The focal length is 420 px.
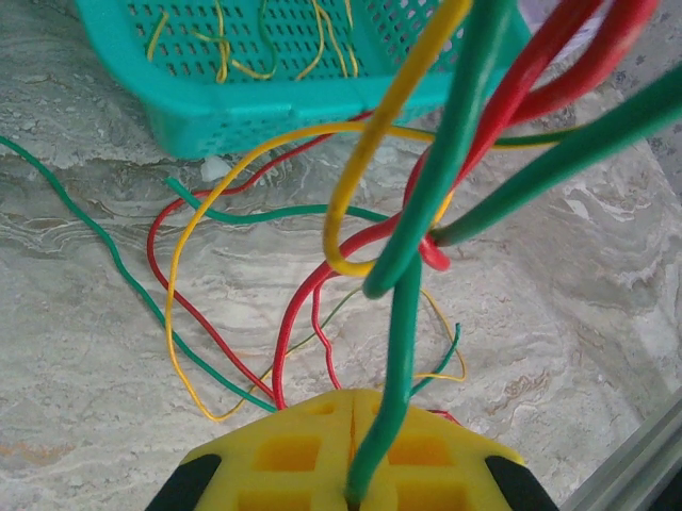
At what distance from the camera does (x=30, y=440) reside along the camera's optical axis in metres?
0.177

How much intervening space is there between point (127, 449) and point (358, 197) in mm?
203

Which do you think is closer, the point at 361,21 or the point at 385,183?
the point at 385,183

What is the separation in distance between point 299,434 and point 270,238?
19.7cm

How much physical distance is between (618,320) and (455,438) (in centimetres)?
41.3

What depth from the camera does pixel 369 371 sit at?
261 millimetres

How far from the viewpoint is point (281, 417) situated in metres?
0.076

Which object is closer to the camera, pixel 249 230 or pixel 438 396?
pixel 249 230

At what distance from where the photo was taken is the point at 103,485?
0.601 ft

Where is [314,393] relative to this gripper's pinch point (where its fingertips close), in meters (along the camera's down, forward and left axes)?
(0.044, 0.148, 0.019)

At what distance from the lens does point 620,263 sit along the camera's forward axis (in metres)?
0.432

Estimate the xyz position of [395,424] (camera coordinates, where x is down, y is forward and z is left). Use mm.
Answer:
(22, 55, -7)

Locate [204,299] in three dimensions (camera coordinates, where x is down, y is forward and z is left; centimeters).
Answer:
(2.4, 22.9, 7.8)

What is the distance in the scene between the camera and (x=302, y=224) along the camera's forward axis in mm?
272

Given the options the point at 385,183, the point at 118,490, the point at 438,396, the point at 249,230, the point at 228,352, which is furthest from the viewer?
the point at 385,183

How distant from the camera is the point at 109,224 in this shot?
0.219 m

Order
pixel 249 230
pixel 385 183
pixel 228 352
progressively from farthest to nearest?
pixel 385 183 → pixel 249 230 → pixel 228 352

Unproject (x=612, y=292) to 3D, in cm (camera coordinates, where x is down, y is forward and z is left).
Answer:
(3.6, 40.8, -26.2)

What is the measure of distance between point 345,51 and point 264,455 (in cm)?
33.3

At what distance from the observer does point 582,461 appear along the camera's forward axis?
0.319 meters

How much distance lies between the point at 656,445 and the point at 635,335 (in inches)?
3.85

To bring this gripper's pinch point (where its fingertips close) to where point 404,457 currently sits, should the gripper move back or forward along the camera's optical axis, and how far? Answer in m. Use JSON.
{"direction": "back", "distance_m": 0.024}

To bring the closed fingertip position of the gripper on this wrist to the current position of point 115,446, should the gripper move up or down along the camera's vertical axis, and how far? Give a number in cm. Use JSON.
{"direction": "down", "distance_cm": 5.2}

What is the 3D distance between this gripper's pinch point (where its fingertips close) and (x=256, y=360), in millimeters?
149

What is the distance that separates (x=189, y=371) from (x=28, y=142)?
0.474 ft

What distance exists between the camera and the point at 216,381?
21.9 cm

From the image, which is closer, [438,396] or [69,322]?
[69,322]
